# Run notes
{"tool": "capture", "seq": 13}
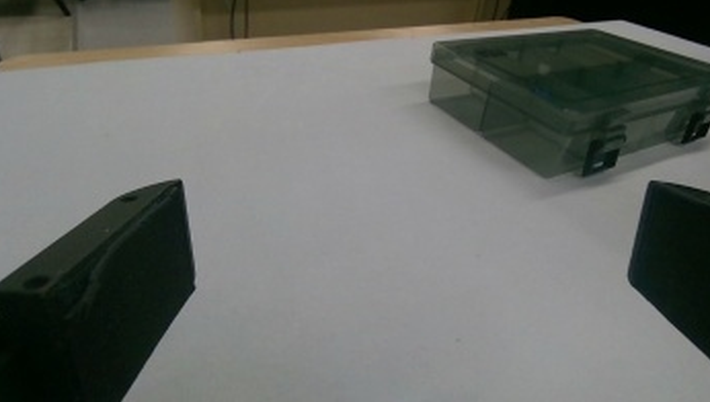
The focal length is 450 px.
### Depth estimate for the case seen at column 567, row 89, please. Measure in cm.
29.2 centimetres

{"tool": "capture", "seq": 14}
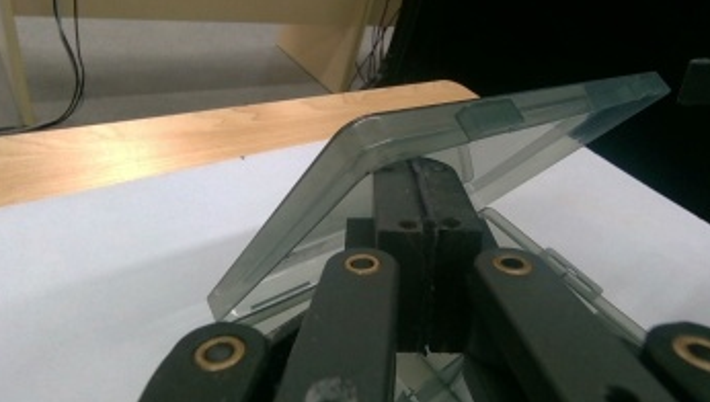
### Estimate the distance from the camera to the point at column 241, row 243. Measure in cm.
27.8 centimetres

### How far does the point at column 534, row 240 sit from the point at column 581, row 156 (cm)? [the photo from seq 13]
8.6 centimetres

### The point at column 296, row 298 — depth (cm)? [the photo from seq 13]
18.7 centimetres

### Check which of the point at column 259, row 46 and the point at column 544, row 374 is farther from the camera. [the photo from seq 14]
the point at column 259, row 46

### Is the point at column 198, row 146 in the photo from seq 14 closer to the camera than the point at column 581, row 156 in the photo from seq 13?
no

